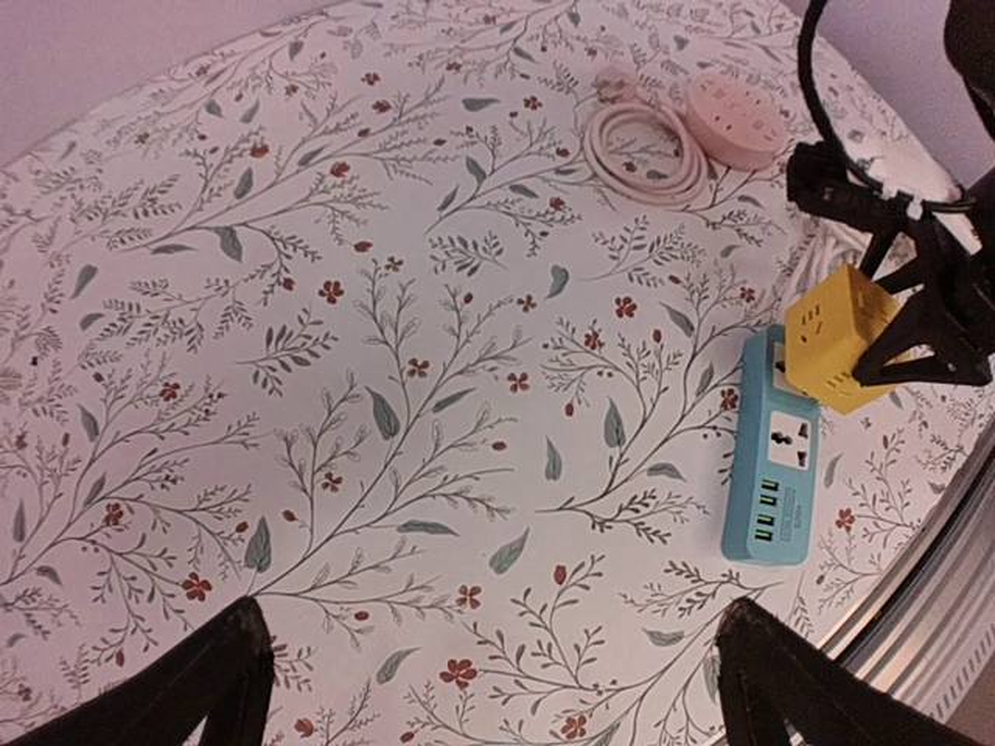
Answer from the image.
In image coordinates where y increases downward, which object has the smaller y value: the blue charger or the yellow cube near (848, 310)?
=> the yellow cube
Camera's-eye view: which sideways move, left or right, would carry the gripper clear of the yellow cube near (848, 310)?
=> left
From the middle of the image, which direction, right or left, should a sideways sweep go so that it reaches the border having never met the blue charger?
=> left
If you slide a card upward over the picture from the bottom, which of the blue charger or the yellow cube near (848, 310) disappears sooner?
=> the blue charger
